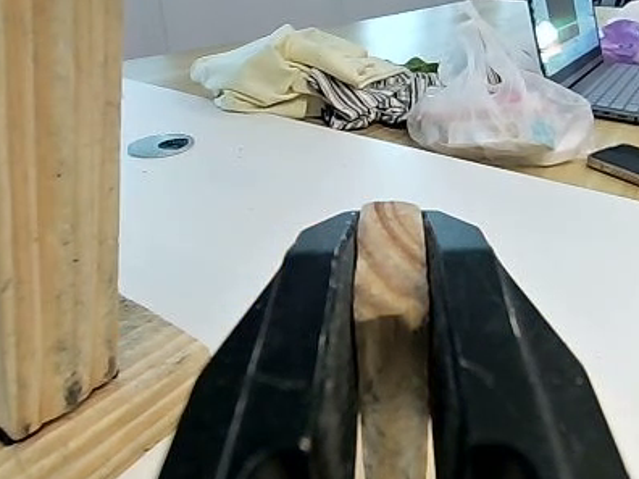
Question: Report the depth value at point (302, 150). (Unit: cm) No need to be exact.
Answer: Point (302, 150) sits about 45 centimeters away.

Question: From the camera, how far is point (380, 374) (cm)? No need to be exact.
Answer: Approximately 8 centimeters.

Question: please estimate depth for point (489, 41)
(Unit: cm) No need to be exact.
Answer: Depth: 48 centimeters.

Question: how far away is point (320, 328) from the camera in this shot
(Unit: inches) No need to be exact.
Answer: Somewhere near 3 inches.

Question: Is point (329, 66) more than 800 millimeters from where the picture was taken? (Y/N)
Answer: N

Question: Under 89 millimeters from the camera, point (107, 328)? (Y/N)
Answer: N

